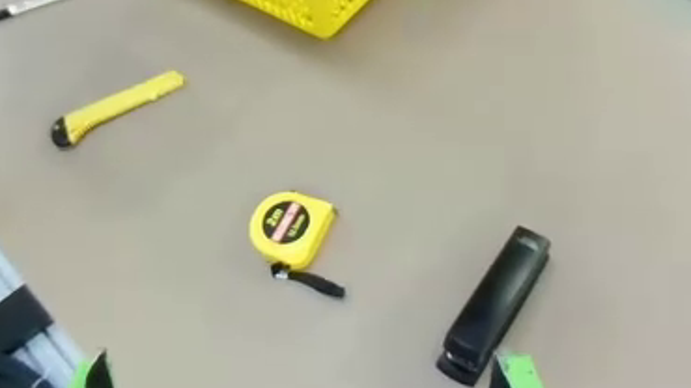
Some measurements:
Prompt: If one sentence says the stapler is not left of centre and another says the stapler is not right of centre, which sentence is wrong, the first or the second? Return JSON.
Response: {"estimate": "the second"}

Prompt: Should the operator aim the camera further right or left to frame the stapler in the middle? Return JSON.
Response: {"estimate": "right"}

